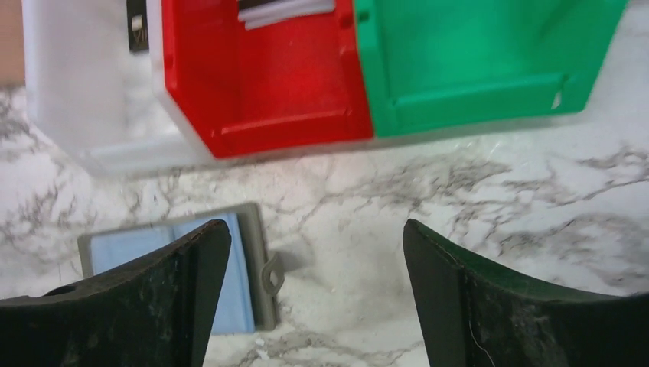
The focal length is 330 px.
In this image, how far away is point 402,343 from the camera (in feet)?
0.79

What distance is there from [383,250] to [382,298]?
0.04 meters

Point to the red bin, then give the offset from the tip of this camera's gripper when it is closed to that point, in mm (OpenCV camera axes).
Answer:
(283,126), offset (-24, -58, 72)

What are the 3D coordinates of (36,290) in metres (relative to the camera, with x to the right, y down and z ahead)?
(-0.299, 0.109, 0.338)

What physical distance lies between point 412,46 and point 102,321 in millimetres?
243

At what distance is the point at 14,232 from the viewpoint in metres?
0.35

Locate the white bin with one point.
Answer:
[115, 145]

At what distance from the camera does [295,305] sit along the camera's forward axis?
0.26 m

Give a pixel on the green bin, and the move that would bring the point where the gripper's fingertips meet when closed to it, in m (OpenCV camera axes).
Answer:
(474, 99), offset (0.092, -0.069, 0.043)

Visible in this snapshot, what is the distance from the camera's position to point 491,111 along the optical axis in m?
0.20

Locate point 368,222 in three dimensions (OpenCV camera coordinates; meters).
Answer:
(0.031, 0.028, 0.249)

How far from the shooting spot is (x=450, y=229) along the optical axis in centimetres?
23.3

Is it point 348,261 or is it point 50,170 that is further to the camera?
point 50,170

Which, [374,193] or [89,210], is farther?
[89,210]

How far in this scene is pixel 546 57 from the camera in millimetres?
203

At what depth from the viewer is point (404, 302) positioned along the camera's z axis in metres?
0.24

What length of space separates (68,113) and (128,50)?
9.1 cm

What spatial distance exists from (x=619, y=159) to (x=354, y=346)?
0.718 feet

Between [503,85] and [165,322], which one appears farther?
[503,85]

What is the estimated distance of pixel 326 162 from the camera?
25.9 cm
